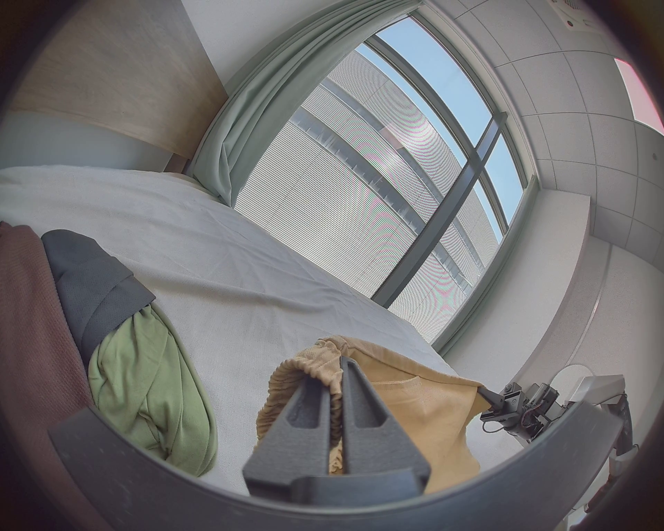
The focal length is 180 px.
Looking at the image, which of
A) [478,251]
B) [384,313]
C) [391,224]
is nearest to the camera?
[384,313]

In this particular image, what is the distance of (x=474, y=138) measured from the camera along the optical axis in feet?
4.050

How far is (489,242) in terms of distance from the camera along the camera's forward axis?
5.137 feet

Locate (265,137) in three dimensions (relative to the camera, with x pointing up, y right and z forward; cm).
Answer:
(65.3, -33.4, 75.3)

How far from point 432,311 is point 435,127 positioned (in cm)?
166.2

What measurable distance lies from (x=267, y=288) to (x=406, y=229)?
4.044 feet

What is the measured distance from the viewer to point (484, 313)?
1520 millimetres

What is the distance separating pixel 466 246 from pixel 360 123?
142.2 centimetres

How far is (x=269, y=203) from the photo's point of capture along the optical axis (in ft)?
3.163

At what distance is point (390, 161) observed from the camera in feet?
3.606

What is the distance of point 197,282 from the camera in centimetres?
24.0

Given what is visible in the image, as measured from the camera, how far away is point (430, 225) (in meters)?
1.351

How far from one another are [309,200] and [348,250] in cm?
43.1

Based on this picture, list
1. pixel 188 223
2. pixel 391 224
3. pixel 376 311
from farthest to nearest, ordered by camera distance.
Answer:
pixel 391 224
pixel 376 311
pixel 188 223

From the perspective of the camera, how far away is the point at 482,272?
1.633 m

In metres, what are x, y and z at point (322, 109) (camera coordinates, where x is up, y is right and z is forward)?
(0.934, -0.053, 0.853)

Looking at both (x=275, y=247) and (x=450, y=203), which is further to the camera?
(x=450, y=203)

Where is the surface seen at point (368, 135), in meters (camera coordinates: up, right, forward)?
(0.848, 0.240, 0.992)

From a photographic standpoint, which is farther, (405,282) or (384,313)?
(405,282)

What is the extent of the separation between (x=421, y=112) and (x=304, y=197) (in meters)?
1.170

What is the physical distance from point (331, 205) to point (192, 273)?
0.947m

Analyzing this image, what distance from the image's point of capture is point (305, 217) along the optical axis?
106.1 cm

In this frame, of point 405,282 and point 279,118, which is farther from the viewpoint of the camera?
point 405,282
